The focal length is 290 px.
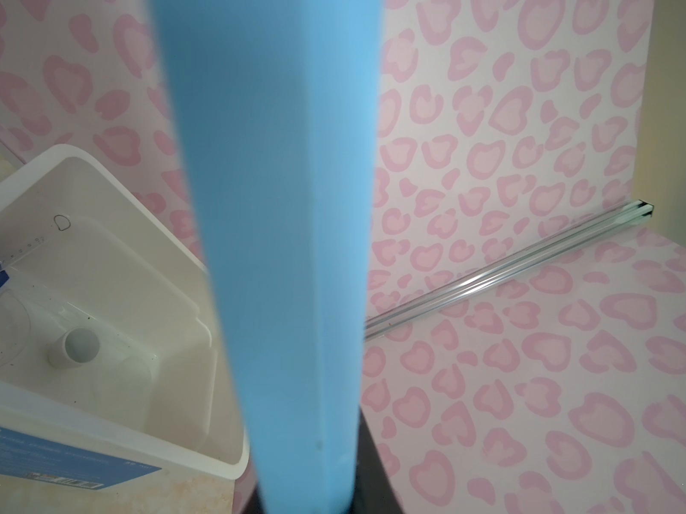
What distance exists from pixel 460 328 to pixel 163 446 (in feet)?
1.892

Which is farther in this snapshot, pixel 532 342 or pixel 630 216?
pixel 630 216

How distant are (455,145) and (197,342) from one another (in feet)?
1.803

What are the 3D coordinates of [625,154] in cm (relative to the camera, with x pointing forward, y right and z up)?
(61.2, 54.7, 18.7)

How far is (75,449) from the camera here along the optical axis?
22.3cm

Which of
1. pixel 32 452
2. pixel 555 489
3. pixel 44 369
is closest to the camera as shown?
pixel 32 452

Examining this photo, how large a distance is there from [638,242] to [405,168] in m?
0.504

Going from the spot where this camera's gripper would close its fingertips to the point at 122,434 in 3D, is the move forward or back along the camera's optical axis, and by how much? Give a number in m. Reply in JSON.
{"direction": "forward", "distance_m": 0.114}

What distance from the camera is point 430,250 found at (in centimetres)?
64.1

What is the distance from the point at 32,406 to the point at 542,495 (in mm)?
589

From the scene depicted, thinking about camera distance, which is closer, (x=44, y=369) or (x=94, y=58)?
(x=44, y=369)

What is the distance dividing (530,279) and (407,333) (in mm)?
285

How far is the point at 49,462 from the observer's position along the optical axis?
0.755ft

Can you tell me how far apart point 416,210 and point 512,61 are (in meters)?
0.263

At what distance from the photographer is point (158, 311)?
0.418 meters

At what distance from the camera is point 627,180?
64.3 cm

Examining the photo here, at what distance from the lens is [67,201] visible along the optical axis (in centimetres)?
29.6

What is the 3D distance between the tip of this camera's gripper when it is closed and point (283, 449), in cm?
5.1

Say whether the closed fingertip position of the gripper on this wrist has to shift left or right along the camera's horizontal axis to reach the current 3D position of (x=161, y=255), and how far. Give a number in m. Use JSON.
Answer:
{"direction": "left", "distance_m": 0.236}

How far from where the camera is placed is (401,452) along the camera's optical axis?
526 millimetres

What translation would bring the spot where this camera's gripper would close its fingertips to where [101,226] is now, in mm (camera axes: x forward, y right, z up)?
(230, -282, 84)

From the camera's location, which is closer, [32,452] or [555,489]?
[32,452]

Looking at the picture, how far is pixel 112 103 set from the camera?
0.388m

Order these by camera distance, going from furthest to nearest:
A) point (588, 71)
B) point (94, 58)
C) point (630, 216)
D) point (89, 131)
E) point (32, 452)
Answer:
point (630, 216) > point (588, 71) > point (89, 131) > point (94, 58) > point (32, 452)

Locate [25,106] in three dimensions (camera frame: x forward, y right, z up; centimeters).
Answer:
(36.6, -44.6, 19.7)

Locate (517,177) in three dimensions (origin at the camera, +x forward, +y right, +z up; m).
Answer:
(0.594, 0.336, 0.144)

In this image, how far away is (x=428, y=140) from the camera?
1.710 feet
